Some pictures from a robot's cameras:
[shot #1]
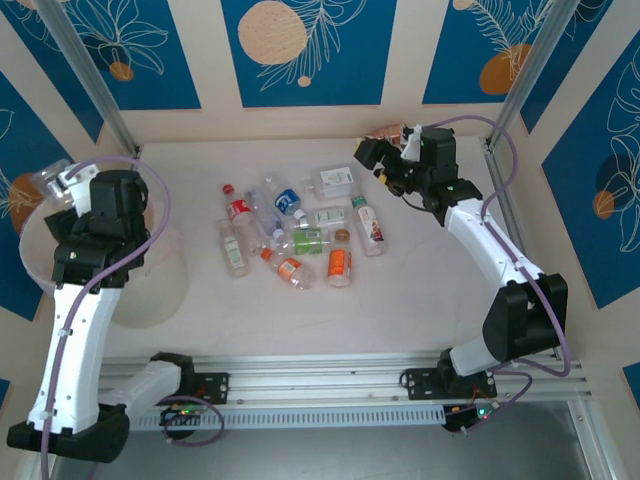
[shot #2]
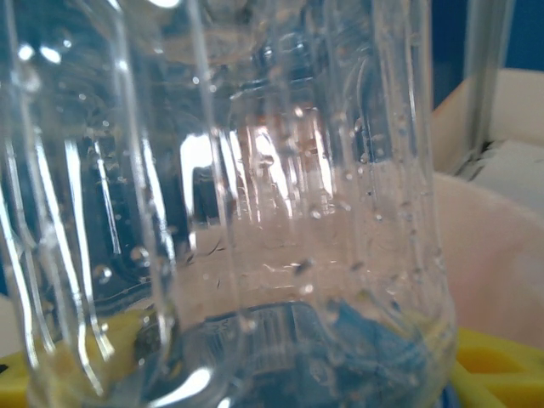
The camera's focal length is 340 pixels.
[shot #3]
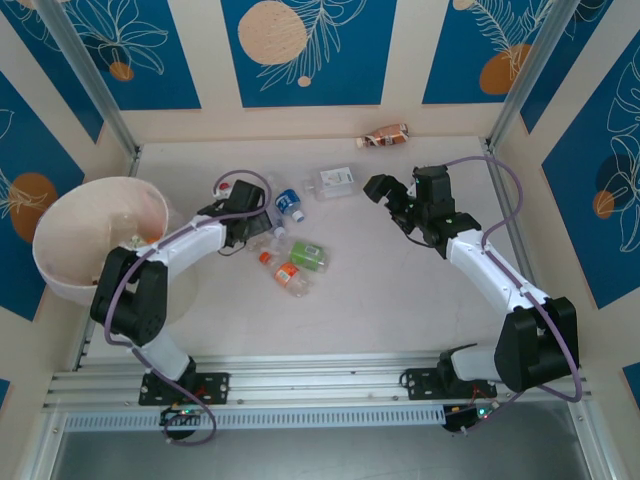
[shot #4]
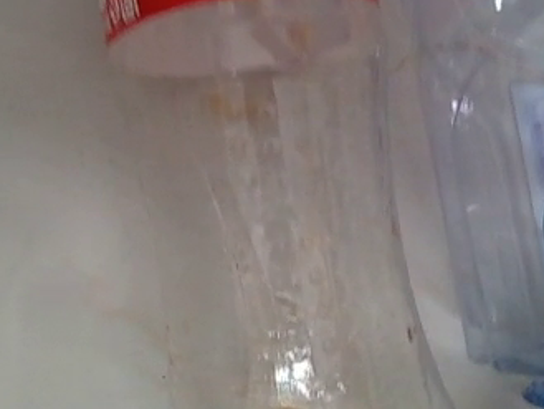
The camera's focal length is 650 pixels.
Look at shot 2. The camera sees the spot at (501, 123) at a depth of 59.1 centimetres.
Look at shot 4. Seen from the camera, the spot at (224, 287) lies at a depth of 17.4 centimetres.
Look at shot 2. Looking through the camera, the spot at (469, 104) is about 57.6 centimetres away.
